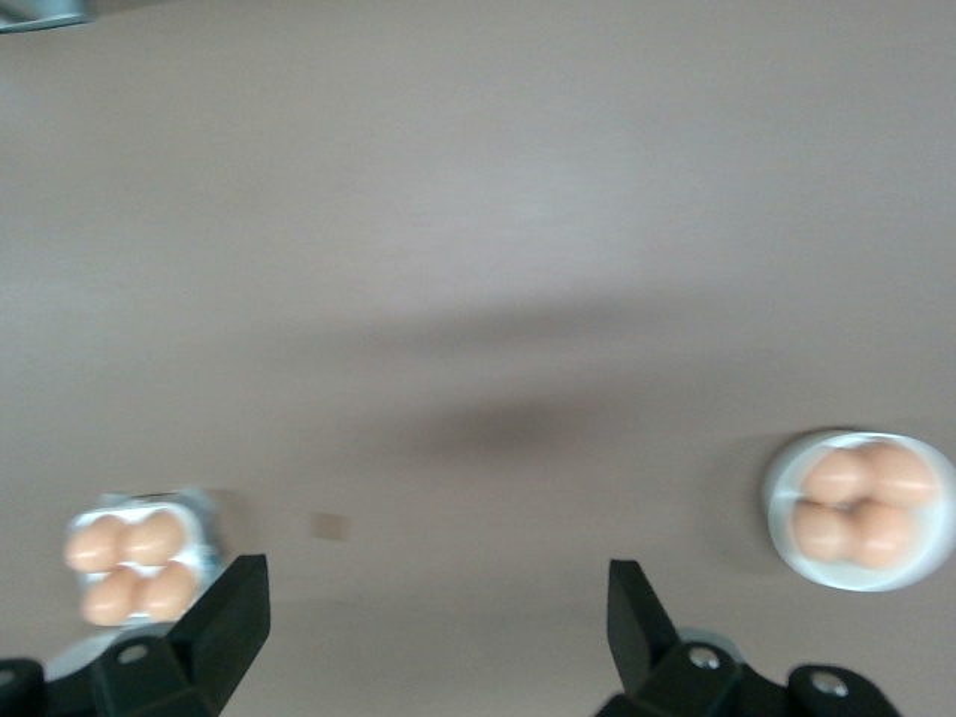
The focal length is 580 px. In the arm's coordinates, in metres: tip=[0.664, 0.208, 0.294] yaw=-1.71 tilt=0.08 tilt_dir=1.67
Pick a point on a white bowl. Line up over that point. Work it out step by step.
White bowl: at (861, 513)
Where the gripper would land: (494, 385)
Gap right in the picture ≈ 0.270 m
Gap up in the picture ≈ -0.087 m
Picture right, in the arm's axes = (cos(yaw), sin(yaw)) = (cos(-1.71), sin(-1.71)) = (-0.139, -0.990)
Picture up, in the arm's axes = (-sin(yaw), cos(yaw)) = (0.990, -0.139)
Move = gap right × picture right + gap up × picture up = 0.270 × (-0.139, -0.990) + (-0.087) × (0.990, -0.139) = (-0.124, -0.255) m
Goal = tip + move = (0.664, 0.208) + (-0.124, -0.255) = (0.540, -0.047) m
Length of the move = √((-0.124)² + (-0.255)²) = 0.284 m
Lined up already (within 0.02 m)? 0.284 ≥ 0.02, so no
